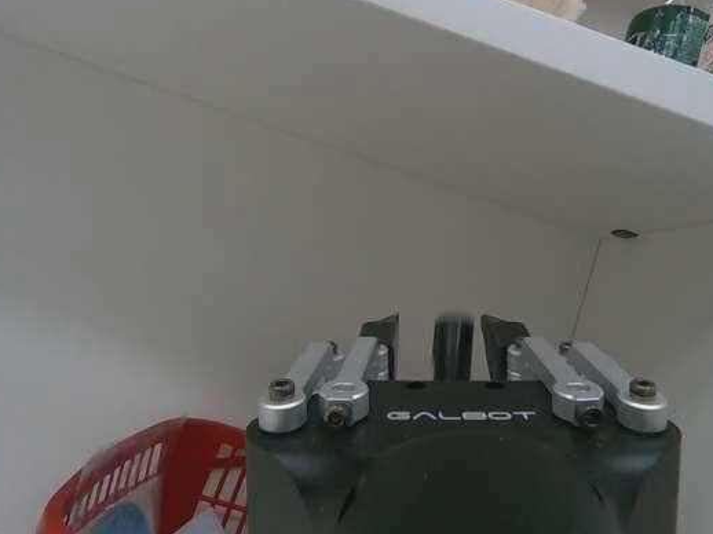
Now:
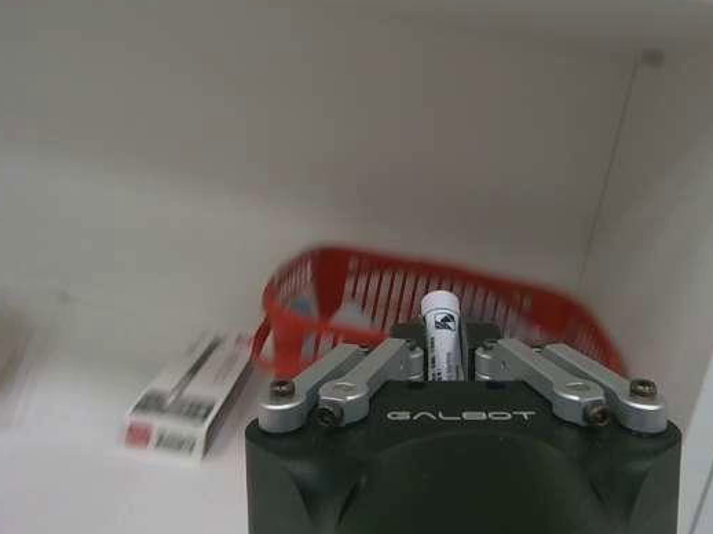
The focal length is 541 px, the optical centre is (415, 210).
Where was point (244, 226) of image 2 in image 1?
[83, 381]
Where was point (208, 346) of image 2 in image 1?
out of view
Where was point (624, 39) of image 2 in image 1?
[601, 202]
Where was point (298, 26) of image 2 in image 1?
[215, 140]
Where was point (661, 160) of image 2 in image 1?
[644, 355]
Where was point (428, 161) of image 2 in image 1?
[347, 323]
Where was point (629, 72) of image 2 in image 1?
[592, 247]
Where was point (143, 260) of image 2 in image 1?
out of view
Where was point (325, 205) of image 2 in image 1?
[203, 365]
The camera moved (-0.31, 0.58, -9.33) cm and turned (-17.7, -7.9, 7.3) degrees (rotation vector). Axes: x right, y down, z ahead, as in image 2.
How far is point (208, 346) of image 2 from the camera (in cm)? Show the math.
In image 1: out of view, so can't triangulate
Depth ≈ 45.7 cm
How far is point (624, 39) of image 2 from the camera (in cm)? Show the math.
In image 1: (601, 202)
Lens distortion: small
Corrected for the turn = (601, 202) rotated by (17.7, 7.9, -7.3) degrees = (690, -10)
Shift in x = 690 − 624 = 66 px
Pixels from centre = 690 − 415 = 275 px
Depth = (focal length × move right − pixels from centre × move ahead) / shift = (541 × (-0.31) − 275 × (-9.33)) / 66 = (-167.71 − (-2565.75)) / 66 = 2398.04 / 66 = 36.3 cm
